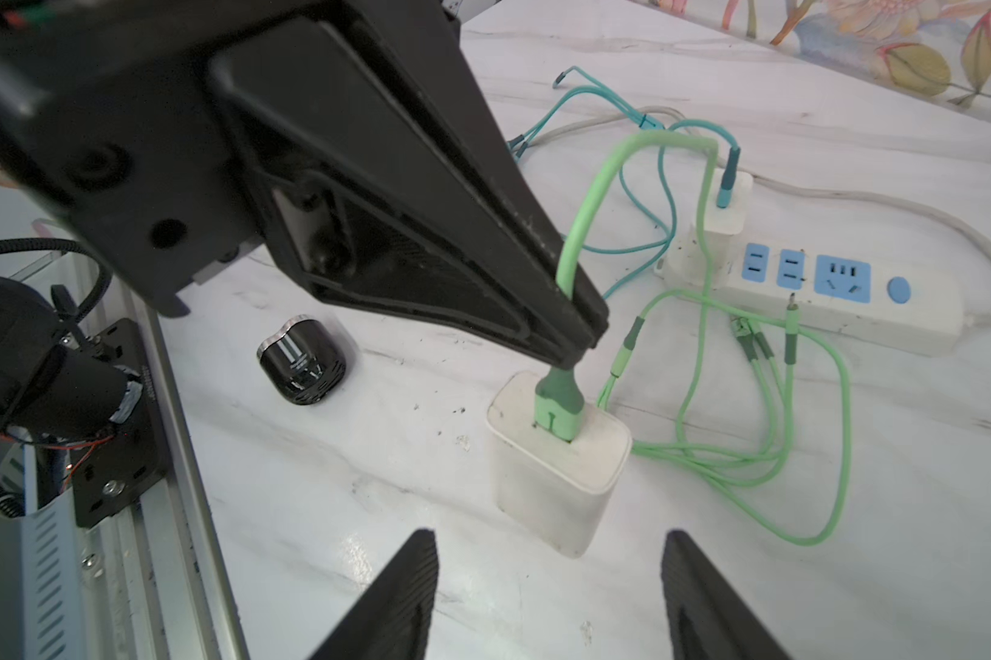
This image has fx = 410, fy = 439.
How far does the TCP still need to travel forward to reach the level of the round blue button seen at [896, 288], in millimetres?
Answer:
The approach-axis offset between the TCP and the round blue button seen at [896, 288] is 199mm.
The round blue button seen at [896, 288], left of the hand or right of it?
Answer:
To line up with the round blue button seen at [896, 288], the gripper must shift right.
